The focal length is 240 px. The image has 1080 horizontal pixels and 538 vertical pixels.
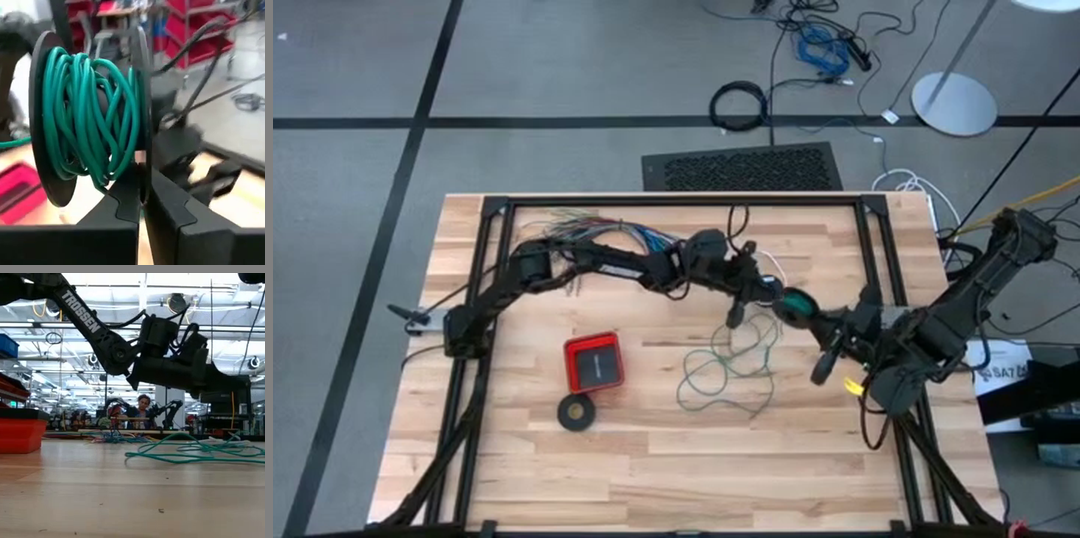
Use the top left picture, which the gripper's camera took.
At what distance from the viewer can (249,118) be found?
2.296m

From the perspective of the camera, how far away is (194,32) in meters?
3.009

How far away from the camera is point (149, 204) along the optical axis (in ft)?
0.284

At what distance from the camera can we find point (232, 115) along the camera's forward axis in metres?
2.387

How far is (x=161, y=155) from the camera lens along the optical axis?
0.824 feet

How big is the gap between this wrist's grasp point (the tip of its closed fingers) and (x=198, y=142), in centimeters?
15.8

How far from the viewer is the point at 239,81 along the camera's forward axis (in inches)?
126.89

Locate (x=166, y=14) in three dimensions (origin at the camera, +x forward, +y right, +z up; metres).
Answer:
(3.102, 0.436, 1.525)

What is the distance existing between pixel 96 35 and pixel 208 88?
1.765m

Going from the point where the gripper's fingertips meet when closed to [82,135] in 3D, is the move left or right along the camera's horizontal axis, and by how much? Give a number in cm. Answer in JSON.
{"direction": "left", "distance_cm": 2.3}

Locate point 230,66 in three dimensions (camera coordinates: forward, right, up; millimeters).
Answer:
(3701, 1484, 1000)

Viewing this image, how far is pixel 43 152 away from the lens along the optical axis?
9.0cm

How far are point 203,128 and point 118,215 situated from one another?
222.9 cm

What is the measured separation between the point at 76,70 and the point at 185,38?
10.199 feet

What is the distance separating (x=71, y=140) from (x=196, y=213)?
52mm

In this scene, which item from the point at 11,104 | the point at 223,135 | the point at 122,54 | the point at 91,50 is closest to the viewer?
the point at 11,104

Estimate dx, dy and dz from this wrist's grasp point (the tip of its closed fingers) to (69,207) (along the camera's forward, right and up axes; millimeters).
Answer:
(349, -128, -127)

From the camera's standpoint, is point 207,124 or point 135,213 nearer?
point 135,213

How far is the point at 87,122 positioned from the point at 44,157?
21 millimetres

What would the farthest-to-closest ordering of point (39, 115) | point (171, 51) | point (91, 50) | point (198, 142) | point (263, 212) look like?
point (91, 50), point (171, 51), point (263, 212), point (198, 142), point (39, 115)

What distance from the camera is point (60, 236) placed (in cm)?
3.4

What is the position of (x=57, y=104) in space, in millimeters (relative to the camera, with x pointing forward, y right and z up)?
(89, -29, 11)

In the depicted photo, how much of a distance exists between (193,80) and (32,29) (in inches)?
125.90

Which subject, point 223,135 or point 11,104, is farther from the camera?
point 223,135

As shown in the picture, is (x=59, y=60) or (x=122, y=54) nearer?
(x=59, y=60)

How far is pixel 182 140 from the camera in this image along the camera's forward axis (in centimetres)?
24.9

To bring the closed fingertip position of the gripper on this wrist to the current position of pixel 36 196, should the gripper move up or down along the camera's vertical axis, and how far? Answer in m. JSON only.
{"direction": "down", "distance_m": 0.104}
